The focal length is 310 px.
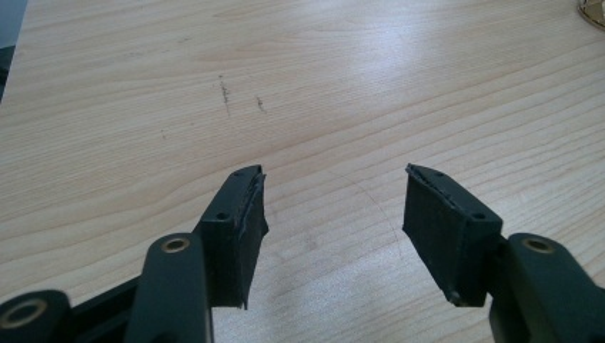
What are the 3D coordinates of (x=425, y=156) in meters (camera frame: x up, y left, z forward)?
(0.009, -0.070, 0.177)

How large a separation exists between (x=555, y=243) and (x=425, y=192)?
1.22 inches

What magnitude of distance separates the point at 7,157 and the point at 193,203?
0.129 m

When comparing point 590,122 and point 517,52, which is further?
point 517,52

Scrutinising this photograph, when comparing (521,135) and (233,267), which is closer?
(233,267)

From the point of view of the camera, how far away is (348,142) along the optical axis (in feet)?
0.607

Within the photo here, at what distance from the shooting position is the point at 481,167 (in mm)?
171

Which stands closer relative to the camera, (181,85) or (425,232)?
(425,232)

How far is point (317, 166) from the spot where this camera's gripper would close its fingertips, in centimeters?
6.4

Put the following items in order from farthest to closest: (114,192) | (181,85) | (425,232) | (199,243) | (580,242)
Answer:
(181,85) > (114,192) > (580,242) > (425,232) > (199,243)

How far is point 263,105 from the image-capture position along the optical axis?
0.205m

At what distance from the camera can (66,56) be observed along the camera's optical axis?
246 millimetres

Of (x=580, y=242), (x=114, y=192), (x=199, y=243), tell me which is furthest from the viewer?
(x=114, y=192)

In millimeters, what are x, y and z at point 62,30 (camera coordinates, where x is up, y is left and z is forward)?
(122, 209, 266)

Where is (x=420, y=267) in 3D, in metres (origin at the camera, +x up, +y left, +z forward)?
(-0.044, -0.054, 0.143)

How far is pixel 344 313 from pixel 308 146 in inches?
3.66

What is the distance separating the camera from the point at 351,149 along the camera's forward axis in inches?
7.16

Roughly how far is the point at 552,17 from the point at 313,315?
288mm

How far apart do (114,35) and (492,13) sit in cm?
31.4

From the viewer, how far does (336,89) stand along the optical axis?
0.689 ft

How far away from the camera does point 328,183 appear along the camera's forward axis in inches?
6.69

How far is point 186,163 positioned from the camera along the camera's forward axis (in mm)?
182

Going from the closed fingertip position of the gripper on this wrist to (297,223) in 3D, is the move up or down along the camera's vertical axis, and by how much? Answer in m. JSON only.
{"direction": "down", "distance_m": 0.019}

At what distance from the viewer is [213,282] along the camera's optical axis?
74 millimetres

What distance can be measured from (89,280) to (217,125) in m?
0.107

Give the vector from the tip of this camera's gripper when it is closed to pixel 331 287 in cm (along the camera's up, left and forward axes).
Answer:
(-4.5, -0.3, 2.6)

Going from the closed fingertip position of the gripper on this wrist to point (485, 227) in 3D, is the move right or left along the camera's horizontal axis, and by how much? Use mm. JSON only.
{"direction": "right", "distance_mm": 32}
